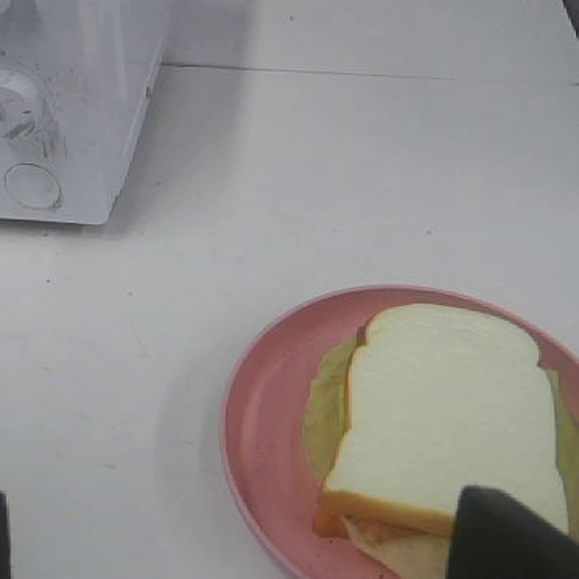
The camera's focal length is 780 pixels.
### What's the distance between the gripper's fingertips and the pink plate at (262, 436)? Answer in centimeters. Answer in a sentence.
Right now, the pink plate at (262, 436) is 30.8 centimetres from the gripper tips.

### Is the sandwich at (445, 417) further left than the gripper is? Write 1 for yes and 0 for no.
0

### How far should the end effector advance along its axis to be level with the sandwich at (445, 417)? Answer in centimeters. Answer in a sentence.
Along the gripper's pointing direction, the sandwich at (445, 417) lies ahead of the fingertips by 23.9 centimetres.

